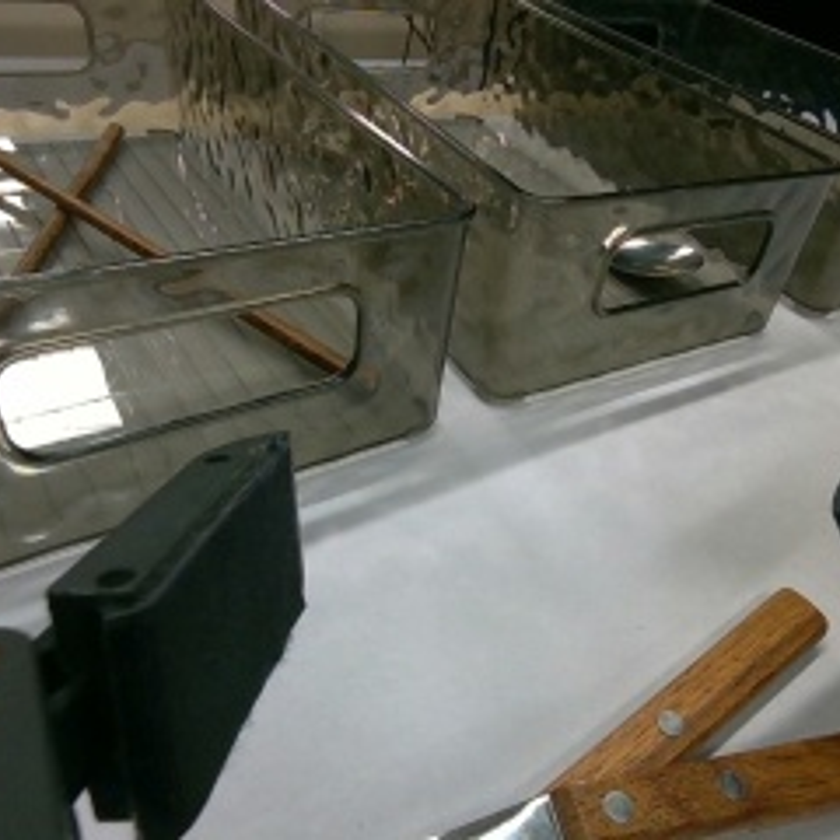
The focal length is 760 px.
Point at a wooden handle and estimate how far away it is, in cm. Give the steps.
Location: (712, 691)
Opposite edges: (668, 683), (711, 733)
Size in the image = sqrt((711 - 668)^2 + (733 - 683)^2) = 66 px
Physical size ≈ 1.4 cm
Depth = focal length * physical size / size in the image = 760 * 1.4 / 66 = 16.1 cm
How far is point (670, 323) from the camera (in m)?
0.289
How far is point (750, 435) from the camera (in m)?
0.277
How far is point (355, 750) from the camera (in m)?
0.162
